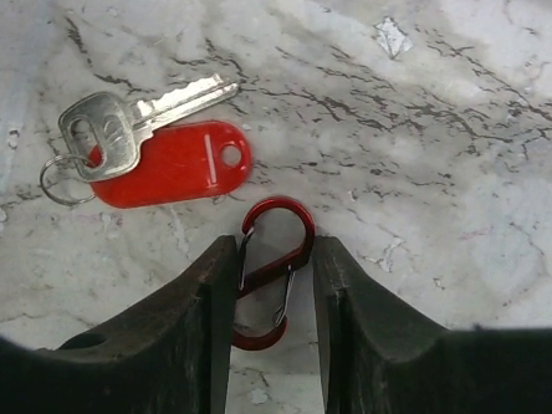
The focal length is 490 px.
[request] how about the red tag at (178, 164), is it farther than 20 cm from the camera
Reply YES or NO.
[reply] NO.
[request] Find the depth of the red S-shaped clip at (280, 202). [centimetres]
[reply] 15.0 cm.
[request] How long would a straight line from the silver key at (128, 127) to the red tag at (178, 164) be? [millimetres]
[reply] 18 mm.
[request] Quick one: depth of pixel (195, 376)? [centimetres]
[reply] 9.1 cm.
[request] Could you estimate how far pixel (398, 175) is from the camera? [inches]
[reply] 5.8 in.
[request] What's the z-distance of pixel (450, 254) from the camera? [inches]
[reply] 6.0 in.
